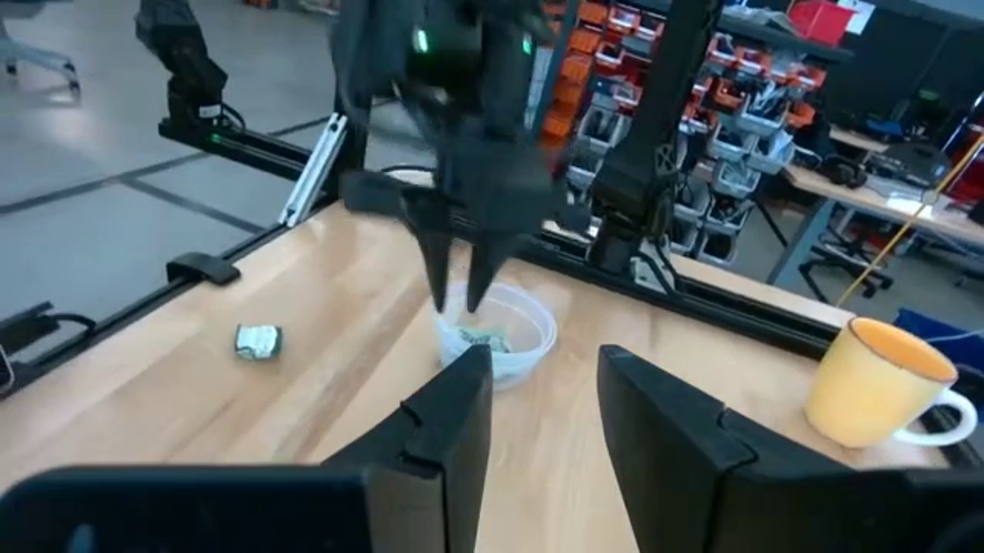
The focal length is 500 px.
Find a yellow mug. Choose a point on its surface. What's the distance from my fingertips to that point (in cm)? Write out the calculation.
Where the fingertips would meet: pixel (543, 364), depth ~ 10.9 cm
Yellow mug: pixel (886, 377), depth ~ 41.0 cm
Forward = object depth - fingertip depth = 41.0 - 10.9 = 30.1 cm
Right of the fingertips ~ 31.5 cm
Down from the fingertips ~ 6.3 cm
Total distance = sqrt(forward**2 + right**2 + down**2) = sqrt(30.1**2 + 31.5**2 + 6.3**2) = 44.0 cm
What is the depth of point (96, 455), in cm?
29.1
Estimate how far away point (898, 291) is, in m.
3.026
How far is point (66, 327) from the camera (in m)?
0.353
